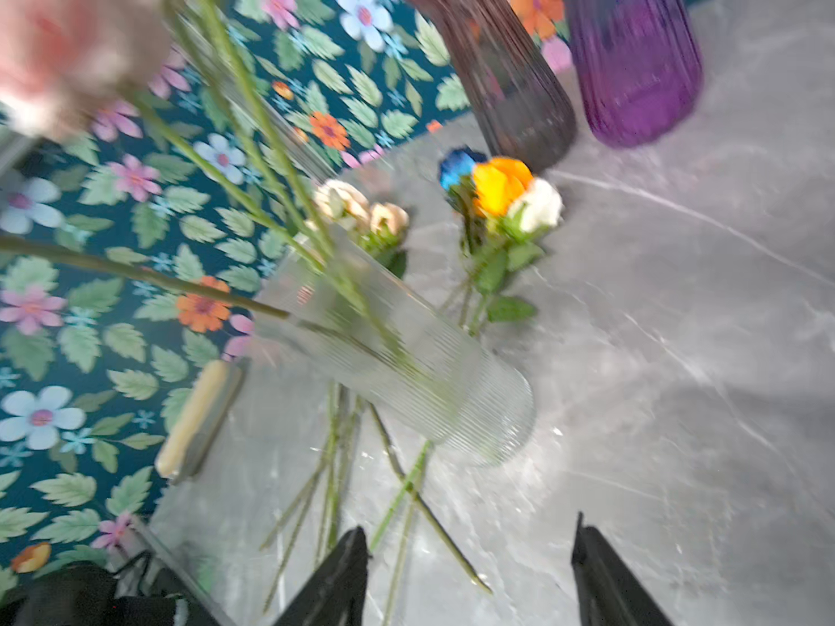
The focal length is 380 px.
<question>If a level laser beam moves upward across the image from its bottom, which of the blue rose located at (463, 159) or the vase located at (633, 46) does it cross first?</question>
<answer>The blue rose</answer>
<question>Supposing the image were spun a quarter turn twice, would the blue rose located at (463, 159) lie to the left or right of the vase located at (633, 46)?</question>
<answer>Right</answer>
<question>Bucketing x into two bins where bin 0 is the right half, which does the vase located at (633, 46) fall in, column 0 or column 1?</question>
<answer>Column 0</answer>
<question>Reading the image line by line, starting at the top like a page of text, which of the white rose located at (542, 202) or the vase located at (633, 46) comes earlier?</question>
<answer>The vase</answer>
